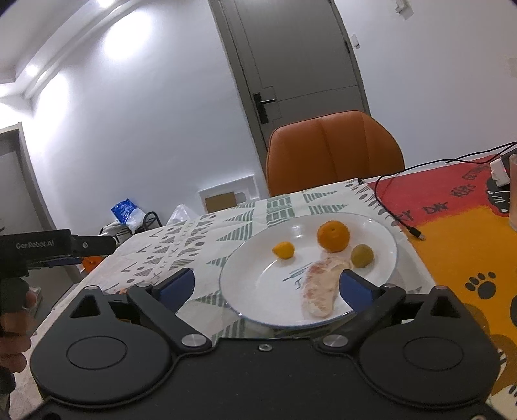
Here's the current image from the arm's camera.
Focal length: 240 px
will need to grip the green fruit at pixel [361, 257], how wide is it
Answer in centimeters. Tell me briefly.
The green fruit at pixel [361, 257]: about 2.7 cm.
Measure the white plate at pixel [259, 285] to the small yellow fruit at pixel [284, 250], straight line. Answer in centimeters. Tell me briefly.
Approximately 5.9 cm.
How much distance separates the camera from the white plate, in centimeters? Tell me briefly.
Approximately 29.0 cm.
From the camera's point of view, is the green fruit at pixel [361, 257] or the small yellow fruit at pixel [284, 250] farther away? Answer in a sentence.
The small yellow fruit is the farther one.
